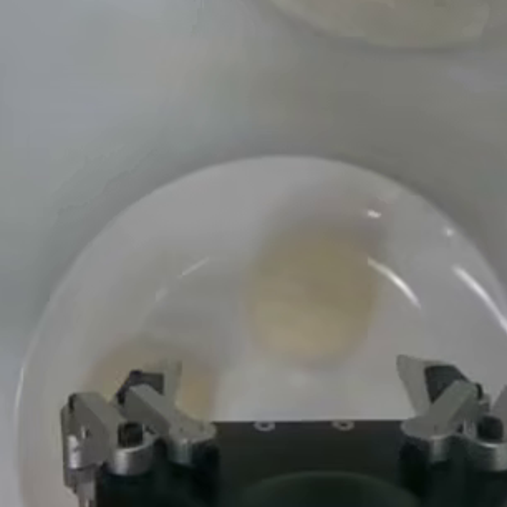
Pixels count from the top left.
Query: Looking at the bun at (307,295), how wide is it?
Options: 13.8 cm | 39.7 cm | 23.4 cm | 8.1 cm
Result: 8.1 cm
